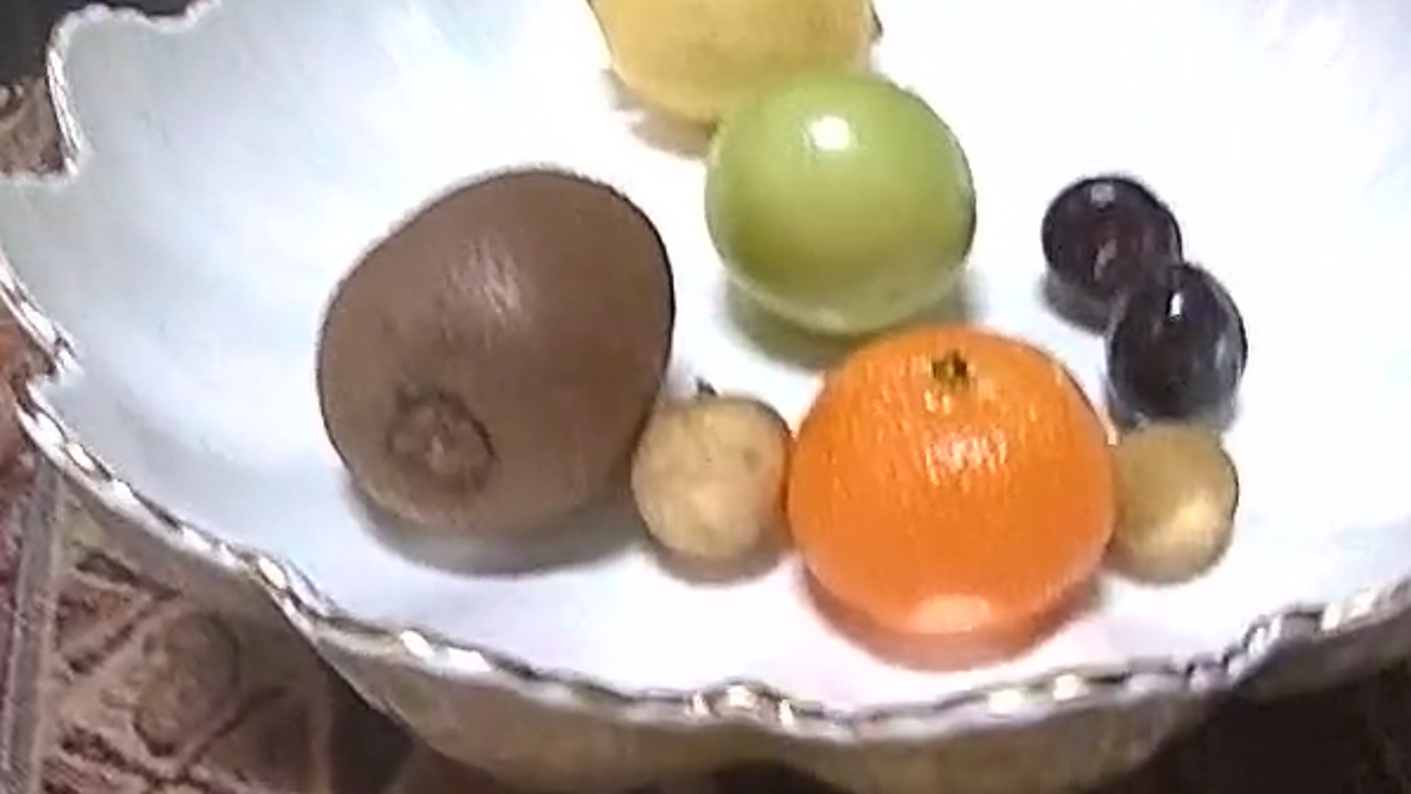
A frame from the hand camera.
Prompt: From the camera's view, which side of the green round fruit at (833, 178) should you push, left or right, to slide it toward the kiwi?
Response: right

Prompt: If the robot pushed the kiwi sideways toward the green round fruit at (833, 178), would it push to the right or left, as seen by the camera?
Response: right

Prompt: If objects in the photo were listed from top to bottom, which of the green round fruit at (833, 178) or the kiwi would come later?
Response: the kiwi

Prompt: Rotate this image 180 degrees: would the green round fruit at (833, 178) then appear higher than the kiwi?
Response: no

